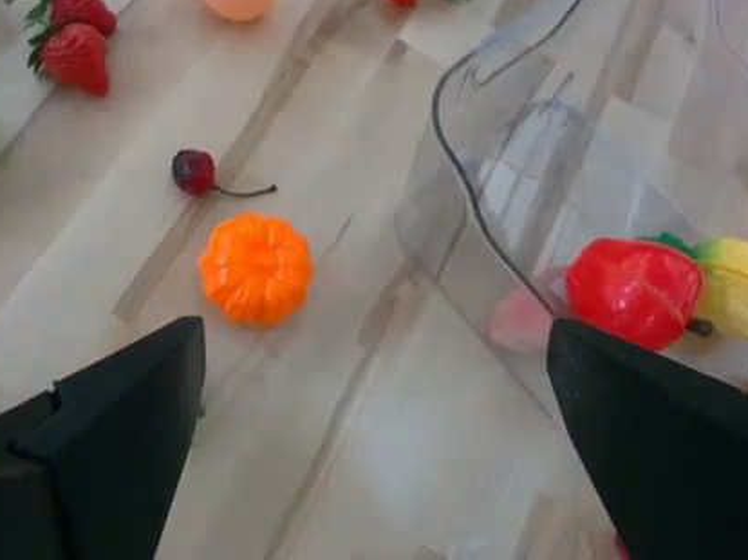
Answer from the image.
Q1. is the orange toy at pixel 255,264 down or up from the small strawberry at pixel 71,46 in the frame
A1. down

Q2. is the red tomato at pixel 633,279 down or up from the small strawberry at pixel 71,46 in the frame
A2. down

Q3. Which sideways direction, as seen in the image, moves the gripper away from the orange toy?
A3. right

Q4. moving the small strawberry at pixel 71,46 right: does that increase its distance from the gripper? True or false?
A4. False

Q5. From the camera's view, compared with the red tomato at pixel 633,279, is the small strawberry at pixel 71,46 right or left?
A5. left

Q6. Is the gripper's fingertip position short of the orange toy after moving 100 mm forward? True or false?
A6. True

